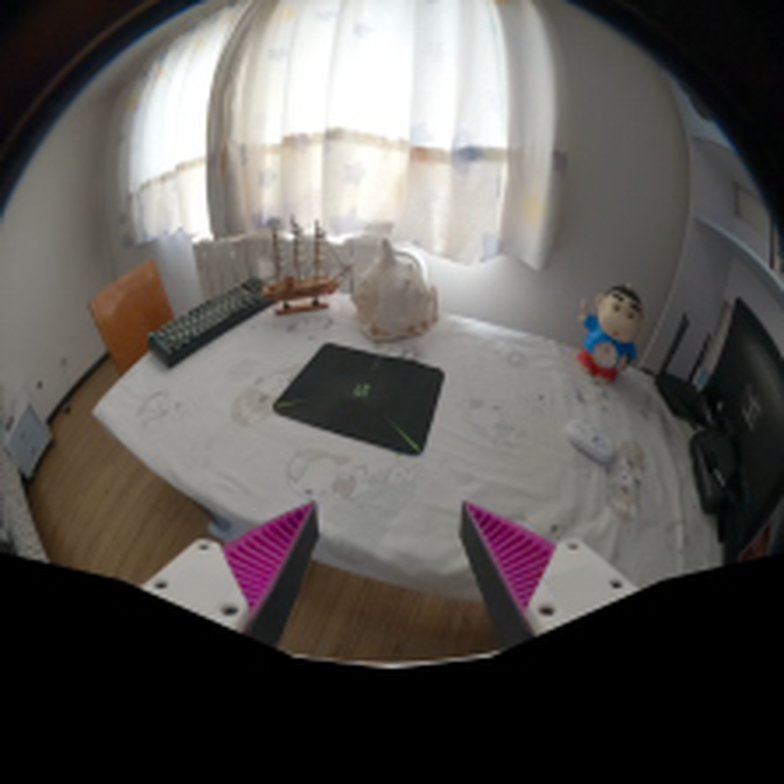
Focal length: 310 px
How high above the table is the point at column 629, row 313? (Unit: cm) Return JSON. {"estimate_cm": 18.6}
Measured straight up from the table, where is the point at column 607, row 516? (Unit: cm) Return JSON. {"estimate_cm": 0.0}
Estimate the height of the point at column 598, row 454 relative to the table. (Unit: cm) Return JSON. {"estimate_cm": 1.7}
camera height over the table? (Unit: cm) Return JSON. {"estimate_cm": 36.1}
